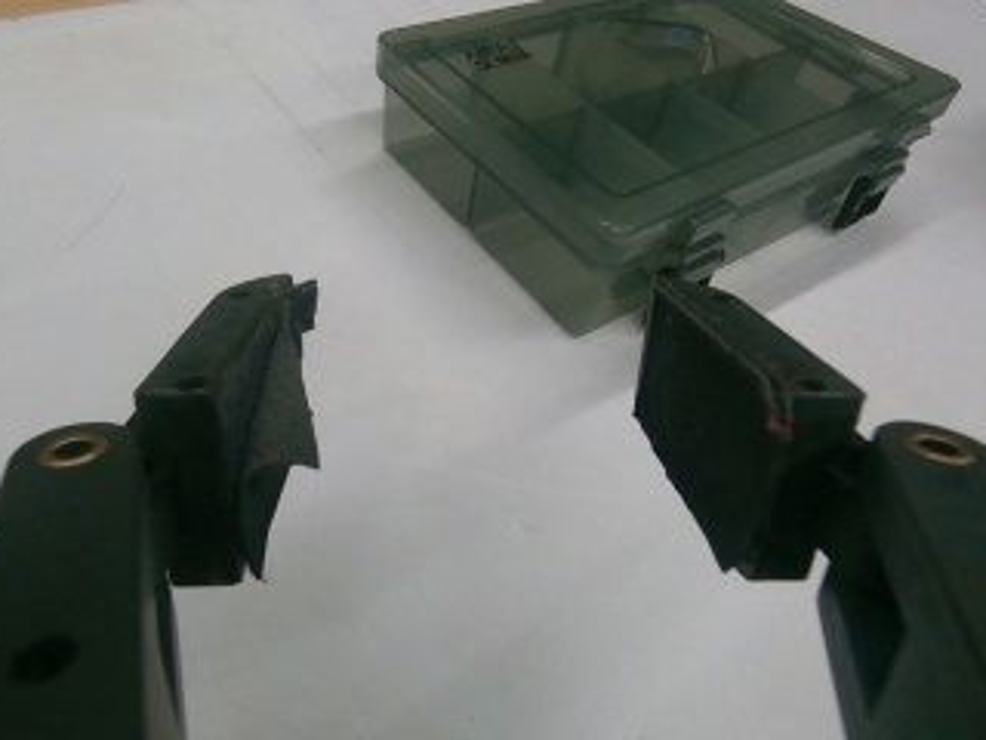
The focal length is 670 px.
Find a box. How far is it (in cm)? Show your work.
Position in the image: (574, 87)
Endpoints: (424, 183), (929, 127)
Apparent size = √((929 − 424)² + (183 − 127)²) = 508 px
Actual size ≈ 20.6 cm
Depth = focal length × actual size / apparent size = 670 × 20.6 / 508 = 27.2 cm
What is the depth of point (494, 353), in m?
0.22
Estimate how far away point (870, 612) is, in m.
0.07
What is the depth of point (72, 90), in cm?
28.4
